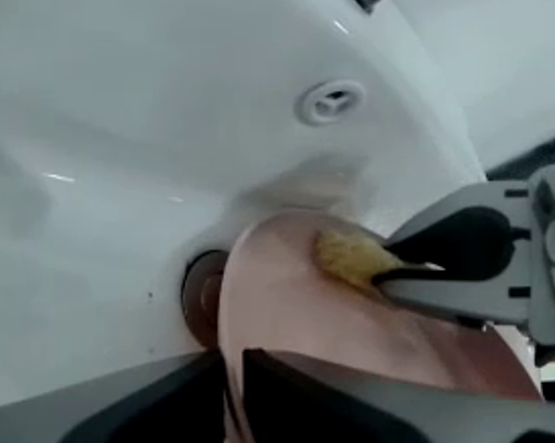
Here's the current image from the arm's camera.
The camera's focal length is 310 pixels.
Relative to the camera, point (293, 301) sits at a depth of 0.16 m.
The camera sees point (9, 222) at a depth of 0.09 m.
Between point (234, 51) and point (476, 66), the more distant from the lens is point (476, 66).
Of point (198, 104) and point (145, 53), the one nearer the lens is point (145, 53).
